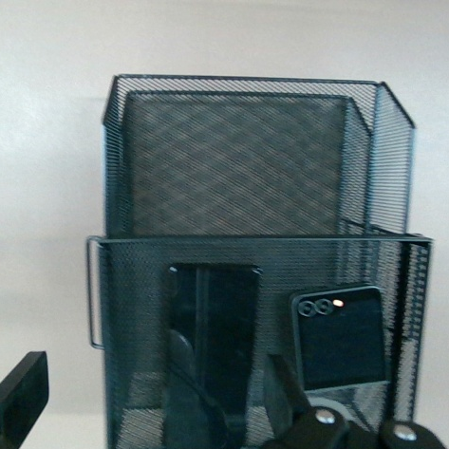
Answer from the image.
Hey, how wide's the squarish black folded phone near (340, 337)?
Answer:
2.8 in.
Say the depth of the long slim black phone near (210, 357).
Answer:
11.6 in.
